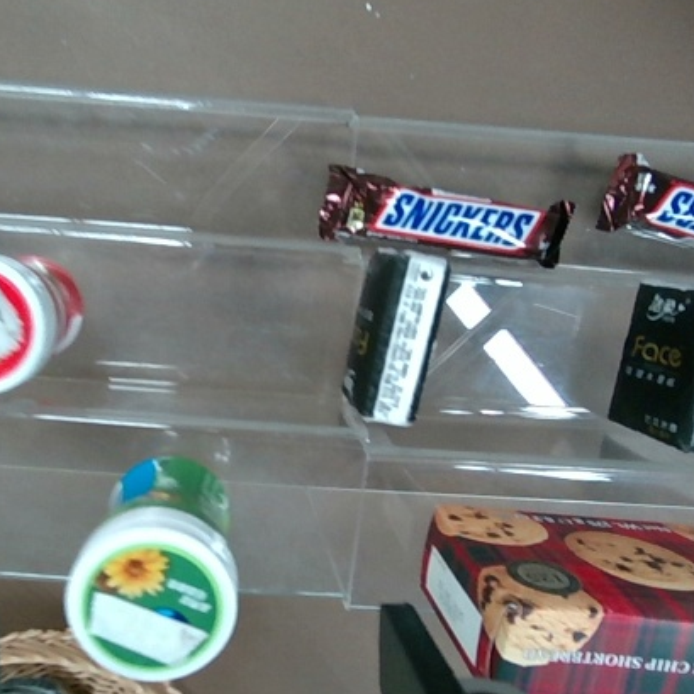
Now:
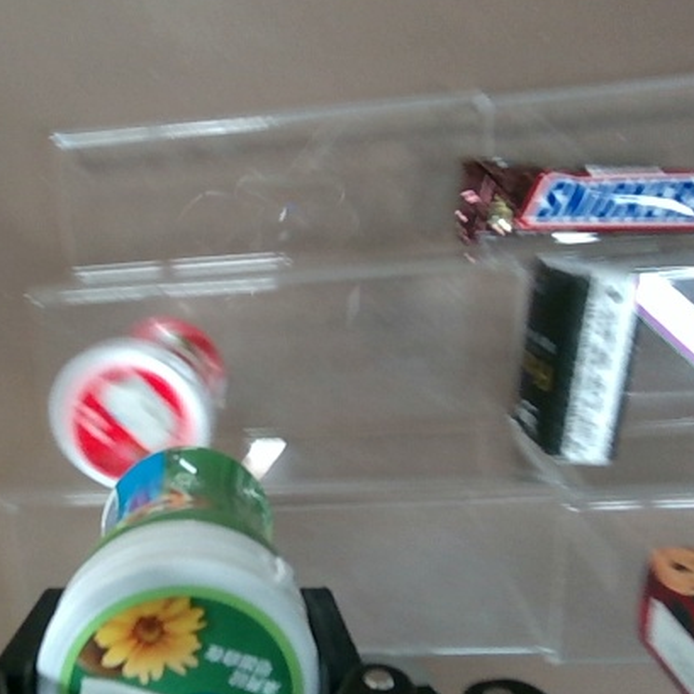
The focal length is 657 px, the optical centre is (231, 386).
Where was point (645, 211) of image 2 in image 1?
[472, 230]
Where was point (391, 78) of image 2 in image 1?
[277, 84]
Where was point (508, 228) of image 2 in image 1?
[359, 227]
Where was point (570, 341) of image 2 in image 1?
[388, 315]
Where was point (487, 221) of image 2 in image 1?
[344, 221]
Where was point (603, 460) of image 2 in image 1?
[404, 422]
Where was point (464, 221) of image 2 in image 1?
[325, 219]
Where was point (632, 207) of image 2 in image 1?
[461, 225]
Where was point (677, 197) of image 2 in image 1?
[498, 223]
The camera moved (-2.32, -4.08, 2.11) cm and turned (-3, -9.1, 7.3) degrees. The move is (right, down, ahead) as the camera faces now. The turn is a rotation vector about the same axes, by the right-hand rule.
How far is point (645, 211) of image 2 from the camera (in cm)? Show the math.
Same point in image 1: (472, 230)
Lens distortion: small
Corrected for the turn = (472, 230) rotated by (3, 9.1, -7.3) degrees = (577, 141)
Shift in y = 141 - 211 = -70 px
Pixels from centre = 141 - 386 = -245 px
Depth = (focal length * move down - pixels from centre * move ahead) / shift = (657 * (-4.08) - (-245) * 2.11) / (-70) = (-2680.56 - (-516.95)) / (-70) = -2163.61 / (-70) = 30.9 cm
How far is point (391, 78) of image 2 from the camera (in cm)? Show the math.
Same point in image 1: (277, 84)
Lens distortion: small
Corrected for the turn = (277, 84) rotated by (3, 9.1, -7.3) degrees = (343, 24)
Shift in y = 24 - 78 = -54 px
Pixels from centre = 24 - 386 = -362 px
Depth = (focal length * move down - pixels from centre * move ahead) / shift = (657 * (-4.08) - (-362) * 2.11) / (-54) = (-2680.56 - (-763.82)) / (-54) = -1916.74 / (-54) = 35.5 cm
